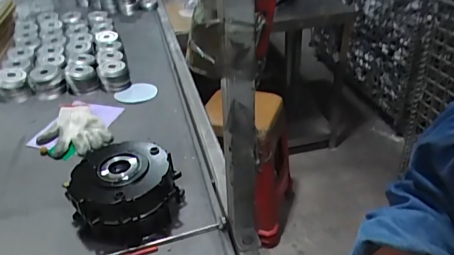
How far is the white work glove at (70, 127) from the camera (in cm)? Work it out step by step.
Edges: (41, 154), (104, 124)
True span ≈ 16.8 cm
Span in pixels = √((104 − 41)² + (154 − 124)²) = 70 px
Focal length ≈ 420 px
Distance = focal length × true span / span in pixels = 420 × 16.8 / 70 = 100.8 cm
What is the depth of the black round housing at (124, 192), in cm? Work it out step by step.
Edges: (65, 192), (184, 192)
True span ≈ 21.2 cm
Span in pixels = 184 − 65 = 119 px
Distance = focal length × true span / span in pixels = 420 × 21.2 / 119 = 74.8 cm
